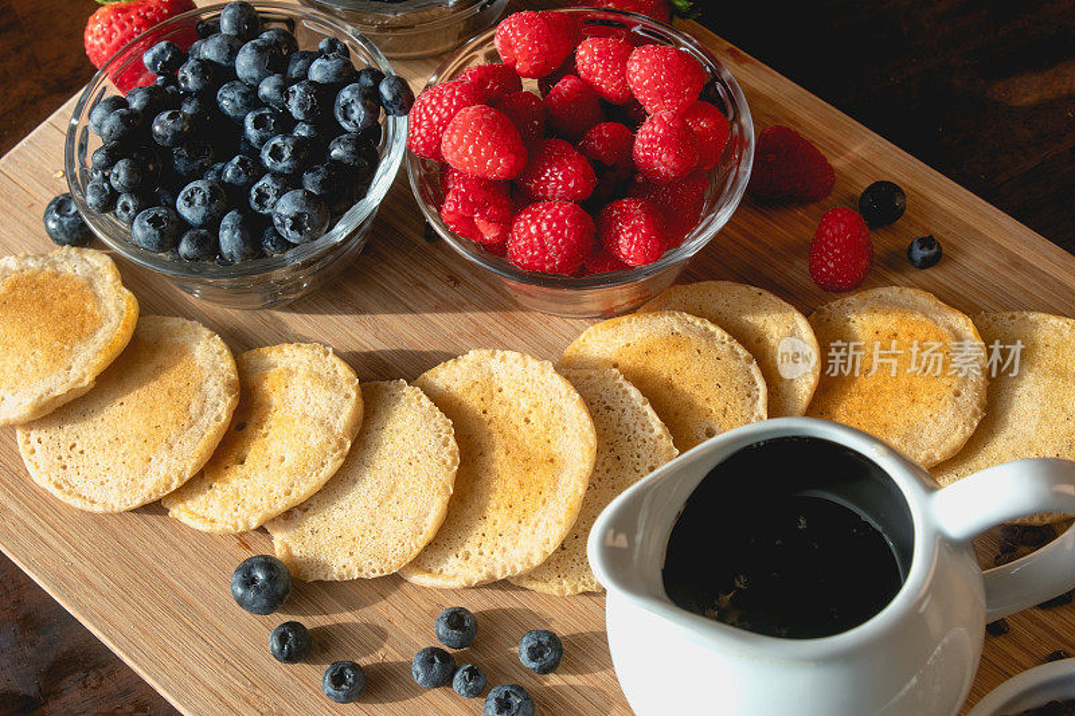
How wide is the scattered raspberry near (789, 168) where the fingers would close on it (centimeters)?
1.9

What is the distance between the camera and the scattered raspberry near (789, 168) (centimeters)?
39.7

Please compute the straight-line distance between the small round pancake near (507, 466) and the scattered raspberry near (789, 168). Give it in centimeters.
11.5

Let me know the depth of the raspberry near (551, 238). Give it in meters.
0.345

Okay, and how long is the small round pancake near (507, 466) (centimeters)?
5.9

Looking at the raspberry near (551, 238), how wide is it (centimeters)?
2.1

